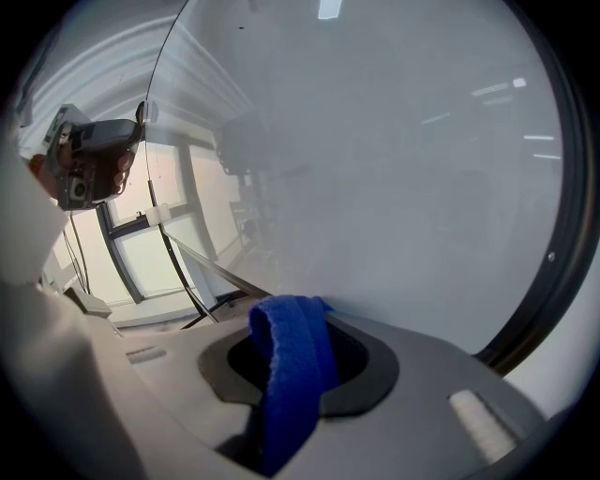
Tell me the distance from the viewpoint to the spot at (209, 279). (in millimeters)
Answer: Close to 1136 mm.
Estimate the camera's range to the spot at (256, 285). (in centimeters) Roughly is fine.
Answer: 16 cm, roughly.
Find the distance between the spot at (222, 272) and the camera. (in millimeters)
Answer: Depth: 215 mm.
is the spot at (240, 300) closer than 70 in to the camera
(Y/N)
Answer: Y.
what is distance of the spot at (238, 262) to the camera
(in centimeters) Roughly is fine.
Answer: I'd say 17 cm.
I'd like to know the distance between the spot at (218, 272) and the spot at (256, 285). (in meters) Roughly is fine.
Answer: 0.11 m or so.
